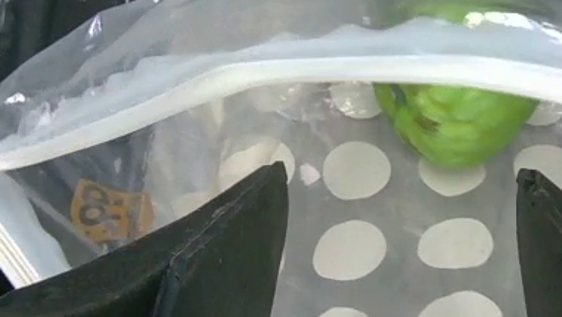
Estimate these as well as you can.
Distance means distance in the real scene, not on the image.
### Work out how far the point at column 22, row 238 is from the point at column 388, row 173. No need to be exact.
18 cm

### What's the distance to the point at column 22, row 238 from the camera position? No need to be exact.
14 cm

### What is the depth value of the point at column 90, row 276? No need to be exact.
9 cm

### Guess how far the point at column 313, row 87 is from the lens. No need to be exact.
29 cm

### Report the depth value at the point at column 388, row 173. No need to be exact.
29 cm

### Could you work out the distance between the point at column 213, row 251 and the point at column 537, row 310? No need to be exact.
6 cm

